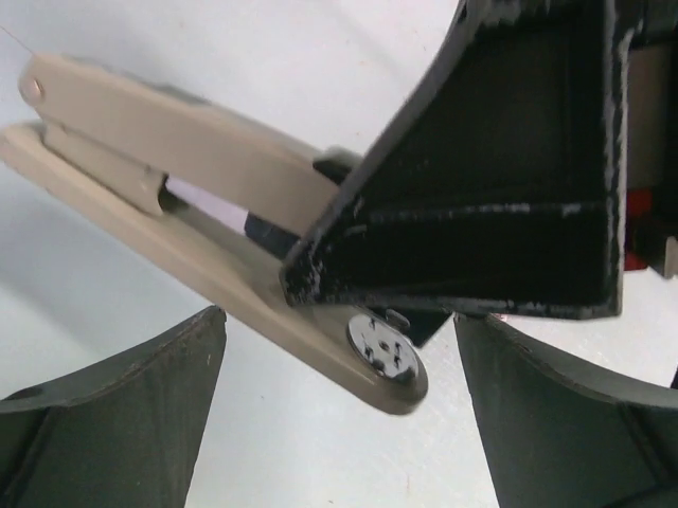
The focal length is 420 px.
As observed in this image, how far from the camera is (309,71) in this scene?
0.268 metres

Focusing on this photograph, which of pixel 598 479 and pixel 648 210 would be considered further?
pixel 648 210

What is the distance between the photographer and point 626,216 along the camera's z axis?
3.62 inches

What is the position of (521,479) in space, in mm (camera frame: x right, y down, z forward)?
(42, 53, 97)

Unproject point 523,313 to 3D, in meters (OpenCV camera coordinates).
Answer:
(0.039, 0.012, 0.090)

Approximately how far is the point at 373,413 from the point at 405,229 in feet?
0.548

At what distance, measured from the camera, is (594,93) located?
0.234 ft

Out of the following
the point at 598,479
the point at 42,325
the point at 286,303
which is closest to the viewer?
the point at 598,479

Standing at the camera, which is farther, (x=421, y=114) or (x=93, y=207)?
(x=93, y=207)

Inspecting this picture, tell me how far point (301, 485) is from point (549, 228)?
18.9 cm

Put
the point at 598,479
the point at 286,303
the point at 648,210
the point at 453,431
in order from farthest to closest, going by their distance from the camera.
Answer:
the point at 453,431 > the point at 286,303 > the point at 648,210 > the point at 598,479

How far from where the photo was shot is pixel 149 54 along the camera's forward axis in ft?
0.770

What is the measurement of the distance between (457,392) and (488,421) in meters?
0.147

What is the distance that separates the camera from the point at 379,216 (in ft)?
0.318

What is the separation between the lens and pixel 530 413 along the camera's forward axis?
9.1 cm

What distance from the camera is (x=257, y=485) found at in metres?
0.205

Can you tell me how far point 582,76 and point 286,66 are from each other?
0.225 meters

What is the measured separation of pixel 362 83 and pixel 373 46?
1.31 inches

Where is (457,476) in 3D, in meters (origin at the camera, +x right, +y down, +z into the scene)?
(0.068, 0.130, 0.242)

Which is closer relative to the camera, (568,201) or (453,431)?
(568,201)

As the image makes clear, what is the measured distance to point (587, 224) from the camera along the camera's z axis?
0.079 meters

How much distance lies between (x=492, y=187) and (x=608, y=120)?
0.023 m

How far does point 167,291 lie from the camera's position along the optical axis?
0.690 ft
